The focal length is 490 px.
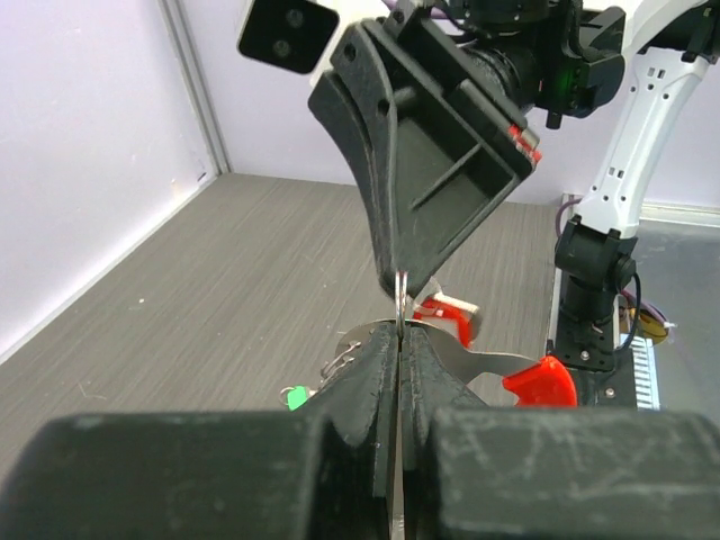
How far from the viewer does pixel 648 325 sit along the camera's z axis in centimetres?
60.3

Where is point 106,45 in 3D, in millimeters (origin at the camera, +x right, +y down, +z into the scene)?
(-406, -362, 819)

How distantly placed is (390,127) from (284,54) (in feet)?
0.297

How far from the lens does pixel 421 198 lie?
0.610 feet

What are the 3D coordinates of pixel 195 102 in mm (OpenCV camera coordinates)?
(-329, -337, 1013)

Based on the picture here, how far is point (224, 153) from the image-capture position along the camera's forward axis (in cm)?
109.0

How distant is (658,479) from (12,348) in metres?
0.864

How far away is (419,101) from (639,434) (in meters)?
0.194

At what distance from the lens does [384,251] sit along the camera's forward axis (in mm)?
176

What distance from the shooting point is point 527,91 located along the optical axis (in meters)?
0.281

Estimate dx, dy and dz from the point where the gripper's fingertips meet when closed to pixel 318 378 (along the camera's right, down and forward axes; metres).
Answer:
(-0.061, 0.116, 0.462)

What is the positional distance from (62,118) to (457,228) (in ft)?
2.583

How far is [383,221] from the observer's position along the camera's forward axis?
0.183 meters

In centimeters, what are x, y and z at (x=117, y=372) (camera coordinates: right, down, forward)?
(-31.5, 13.5, 66.3)

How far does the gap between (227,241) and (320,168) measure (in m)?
0.261

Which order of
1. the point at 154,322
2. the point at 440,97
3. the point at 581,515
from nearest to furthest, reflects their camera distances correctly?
the point at 581,515 < the point at 440,97 < the point at 154,322

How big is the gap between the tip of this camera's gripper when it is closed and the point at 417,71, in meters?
0.120

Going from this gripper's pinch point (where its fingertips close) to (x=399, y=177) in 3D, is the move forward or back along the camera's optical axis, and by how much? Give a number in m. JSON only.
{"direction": "forward", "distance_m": 0.041}

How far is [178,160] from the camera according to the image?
1.001 meters

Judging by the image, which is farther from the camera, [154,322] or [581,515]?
[154,322]

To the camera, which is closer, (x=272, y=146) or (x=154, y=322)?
(x=154, y=322)

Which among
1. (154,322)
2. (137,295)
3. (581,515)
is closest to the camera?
(581,515)

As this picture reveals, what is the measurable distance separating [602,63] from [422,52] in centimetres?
14.3

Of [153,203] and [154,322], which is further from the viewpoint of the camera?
[153,203]

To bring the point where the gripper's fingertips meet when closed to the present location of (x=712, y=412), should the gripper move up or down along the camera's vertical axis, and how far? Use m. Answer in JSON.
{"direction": "down", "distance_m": 0.139}

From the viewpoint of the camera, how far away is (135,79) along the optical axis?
882 millimetres

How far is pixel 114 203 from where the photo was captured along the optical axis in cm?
87.8
